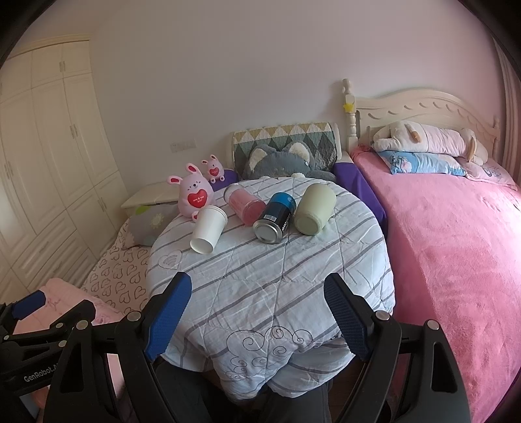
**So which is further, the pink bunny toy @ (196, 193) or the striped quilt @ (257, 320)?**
Depth comparison of the pink bunny toy @ (196, 193) and the striped quilt @ (257, 320): the farther is the pink bunny toy.

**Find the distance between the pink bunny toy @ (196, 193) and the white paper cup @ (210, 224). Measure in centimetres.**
The white paper cup @ (210, 224) lies at a distance from the pink bunny toy @ (196, 193) of about 16 cm.

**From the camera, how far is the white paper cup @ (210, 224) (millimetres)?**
The range from the camera to the white paper cup @ (210, 224) is 429 mm.

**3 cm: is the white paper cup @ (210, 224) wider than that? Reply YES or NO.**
YES

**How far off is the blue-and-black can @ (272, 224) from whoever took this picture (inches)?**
The distance from the camera to the blue-and-black can @ (272, 224) is 15 in.

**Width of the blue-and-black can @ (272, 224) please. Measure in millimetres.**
To grasp the blue-and-black can @ (272, 224), the gripper must open about 59 mm.

